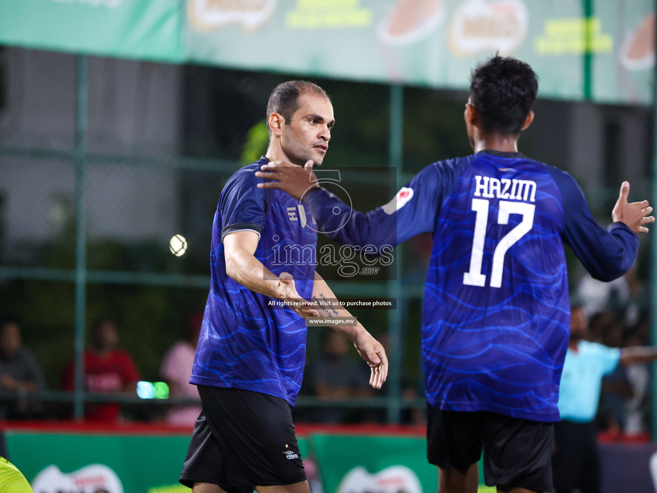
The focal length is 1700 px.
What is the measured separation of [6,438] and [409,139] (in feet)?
94.7

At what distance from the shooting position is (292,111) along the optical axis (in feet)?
23.0

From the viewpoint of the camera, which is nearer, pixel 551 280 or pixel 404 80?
pixel 551 280

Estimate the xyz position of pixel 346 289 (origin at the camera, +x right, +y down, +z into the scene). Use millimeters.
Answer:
(213, 509, 20297)

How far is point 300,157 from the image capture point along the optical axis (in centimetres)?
698

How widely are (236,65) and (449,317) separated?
10.2 meters

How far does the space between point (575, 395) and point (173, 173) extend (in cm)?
2151

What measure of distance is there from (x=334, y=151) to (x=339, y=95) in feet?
3.84

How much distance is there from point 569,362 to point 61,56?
16.3 m

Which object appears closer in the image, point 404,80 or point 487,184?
point 487,184

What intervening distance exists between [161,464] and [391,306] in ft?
16.5

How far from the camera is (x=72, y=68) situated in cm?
3024

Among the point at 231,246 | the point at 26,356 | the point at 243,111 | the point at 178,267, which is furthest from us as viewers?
the point at 243,111

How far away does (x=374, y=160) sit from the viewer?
34.9m

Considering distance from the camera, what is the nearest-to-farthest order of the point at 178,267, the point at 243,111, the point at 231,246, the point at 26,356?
the point at 231,246 < the point at 26,356 < the point at 178,267 < the point at 243,111

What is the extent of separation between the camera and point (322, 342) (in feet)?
67.2

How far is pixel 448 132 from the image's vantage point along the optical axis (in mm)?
40717

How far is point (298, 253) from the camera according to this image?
6.89 metres

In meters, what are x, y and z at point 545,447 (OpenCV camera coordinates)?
(0.85, 0.79, 6.68)

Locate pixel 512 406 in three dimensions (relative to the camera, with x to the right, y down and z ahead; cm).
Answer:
(71, 62, 654)

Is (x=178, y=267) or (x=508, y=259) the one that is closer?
(x=508, y=259)

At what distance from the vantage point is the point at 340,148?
3650 cm

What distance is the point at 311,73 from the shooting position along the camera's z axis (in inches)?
679
